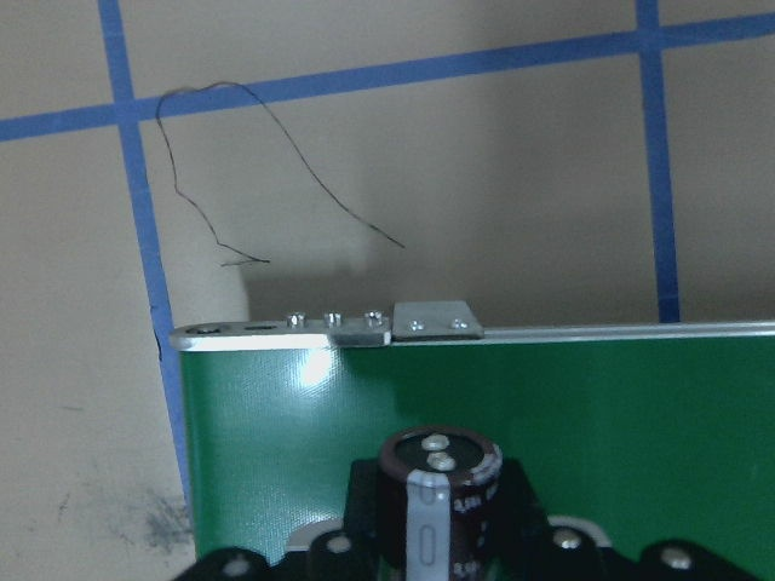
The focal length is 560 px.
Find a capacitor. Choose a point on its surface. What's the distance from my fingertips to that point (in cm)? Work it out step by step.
Where the fingertips would meet: at (434, 493), depth ≈ 16.0 cm
Capacitor: at (440, 471), depth ≈ 12.8 cm
Ahead = object depth − fingertip depth = 12.8 − 16.0 = -3.2 cm
Right of the fingertips ≈ -0.1 cm
Down from the fingertips ≈ -1.7 cm
Total distance = √(ahead² + right² + down²) = √((-3.2)² + (-0.1)² + (-1.7)²) = 3.6 cm
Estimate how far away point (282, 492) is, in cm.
21.3
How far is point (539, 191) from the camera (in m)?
0.264
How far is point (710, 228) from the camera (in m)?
0.263
